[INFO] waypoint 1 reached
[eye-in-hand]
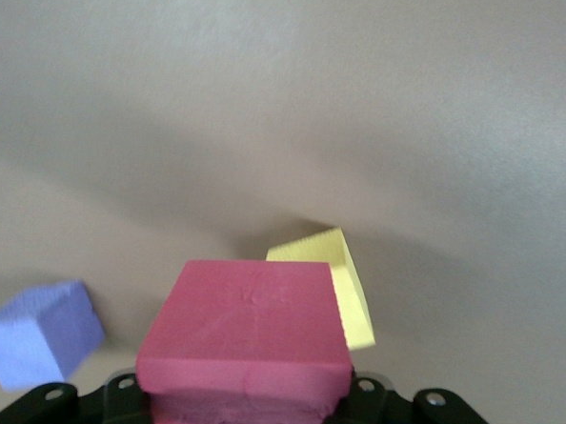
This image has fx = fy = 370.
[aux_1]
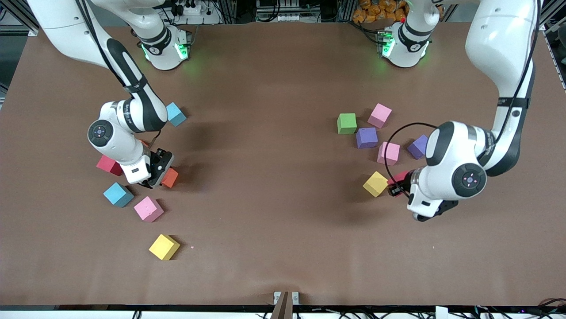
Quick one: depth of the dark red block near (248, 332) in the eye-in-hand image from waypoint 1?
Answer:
~113 mm
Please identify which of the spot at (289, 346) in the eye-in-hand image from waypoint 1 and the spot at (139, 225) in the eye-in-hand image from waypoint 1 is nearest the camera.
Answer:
The spot at (289, 346) in the eye-in-hand image from waypoint 1
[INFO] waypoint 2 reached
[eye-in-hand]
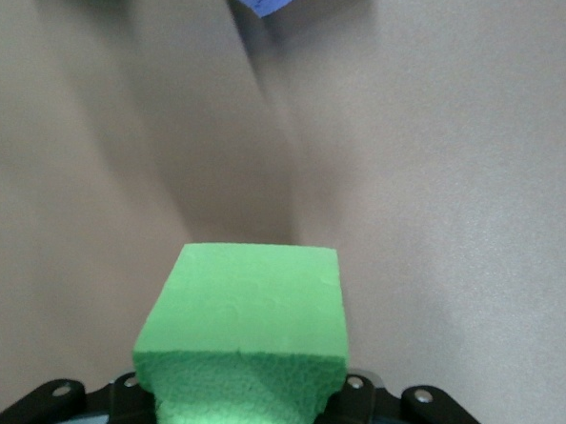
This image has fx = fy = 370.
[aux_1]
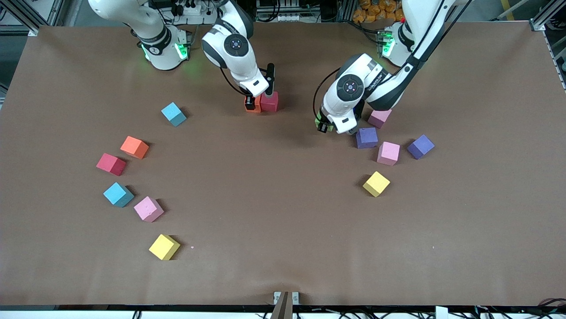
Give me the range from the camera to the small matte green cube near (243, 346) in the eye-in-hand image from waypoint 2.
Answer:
~99 mm
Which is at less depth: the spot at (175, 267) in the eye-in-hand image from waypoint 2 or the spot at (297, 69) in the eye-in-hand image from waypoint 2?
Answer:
The spot at (175, 267) in the eye-in-hand image from waypoint 2
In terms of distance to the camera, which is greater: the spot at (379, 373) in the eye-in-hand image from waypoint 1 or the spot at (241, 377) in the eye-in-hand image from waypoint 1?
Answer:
The spot at (379, 373) in the eye-in-hand image from waypoint 1
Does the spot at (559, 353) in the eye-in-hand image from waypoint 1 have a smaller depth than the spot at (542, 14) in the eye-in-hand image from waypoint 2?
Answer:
No
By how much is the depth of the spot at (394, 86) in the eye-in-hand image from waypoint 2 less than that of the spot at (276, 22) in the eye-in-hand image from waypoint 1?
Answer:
59 mm
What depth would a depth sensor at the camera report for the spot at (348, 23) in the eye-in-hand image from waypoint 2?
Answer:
~178 mm
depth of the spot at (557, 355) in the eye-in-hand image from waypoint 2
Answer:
~199 mm
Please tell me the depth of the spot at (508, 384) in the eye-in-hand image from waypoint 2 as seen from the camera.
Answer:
~210 mm
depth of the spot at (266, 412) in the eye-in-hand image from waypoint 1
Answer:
~106 mm
